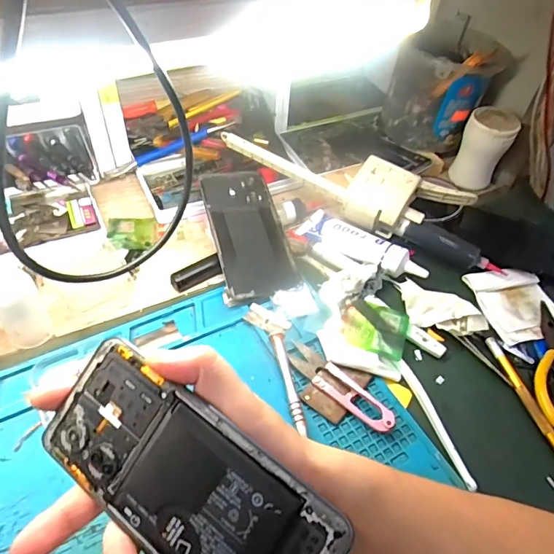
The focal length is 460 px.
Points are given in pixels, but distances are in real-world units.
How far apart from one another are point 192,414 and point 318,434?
0.15 meters

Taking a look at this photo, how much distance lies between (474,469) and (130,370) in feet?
0.84

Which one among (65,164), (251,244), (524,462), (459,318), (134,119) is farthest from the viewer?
(134,119)

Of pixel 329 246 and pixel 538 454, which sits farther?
pixel 329 246

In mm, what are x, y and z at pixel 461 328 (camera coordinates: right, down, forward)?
(164, 46, 411)

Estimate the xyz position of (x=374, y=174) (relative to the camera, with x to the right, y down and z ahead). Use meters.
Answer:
(0.101, -0.106, 0.481)

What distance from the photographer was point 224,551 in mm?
210

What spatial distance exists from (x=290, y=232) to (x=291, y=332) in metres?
0.12

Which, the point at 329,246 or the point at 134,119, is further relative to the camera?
the point at 134,119

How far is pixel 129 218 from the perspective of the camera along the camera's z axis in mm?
495

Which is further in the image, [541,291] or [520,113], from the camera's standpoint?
[520,113]

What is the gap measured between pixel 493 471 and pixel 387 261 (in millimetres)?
197

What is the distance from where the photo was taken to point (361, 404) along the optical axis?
37.2cm

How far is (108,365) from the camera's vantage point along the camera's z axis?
249mm

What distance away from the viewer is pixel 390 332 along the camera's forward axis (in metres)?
0.41

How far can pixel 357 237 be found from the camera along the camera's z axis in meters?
0.47

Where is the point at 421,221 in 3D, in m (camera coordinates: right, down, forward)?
(0.145, -0.055, 0.463)

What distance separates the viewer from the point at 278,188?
537 mm

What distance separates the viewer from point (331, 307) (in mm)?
423

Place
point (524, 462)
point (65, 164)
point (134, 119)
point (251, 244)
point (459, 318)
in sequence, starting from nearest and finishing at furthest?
point (524, 462) < point (459, 318) < point (251, 244) < point (65, 164) < point (134, 119)

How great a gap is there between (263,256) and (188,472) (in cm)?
25.5

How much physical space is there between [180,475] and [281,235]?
282 millimetres

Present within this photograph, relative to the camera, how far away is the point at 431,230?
1.527ft
